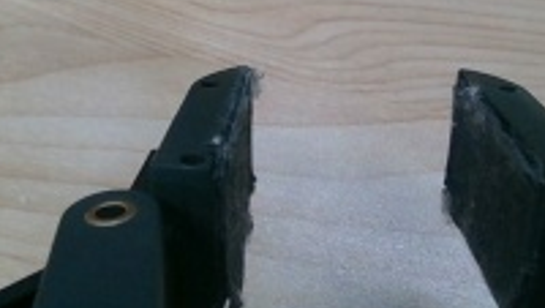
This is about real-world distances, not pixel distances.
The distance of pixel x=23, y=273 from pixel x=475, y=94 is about 11.0 centimeters.
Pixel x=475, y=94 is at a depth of 9.3 centimeters.
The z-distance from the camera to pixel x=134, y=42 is 18.1 centimeters.
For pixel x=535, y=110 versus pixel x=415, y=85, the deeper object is pixel x=415, y=85.
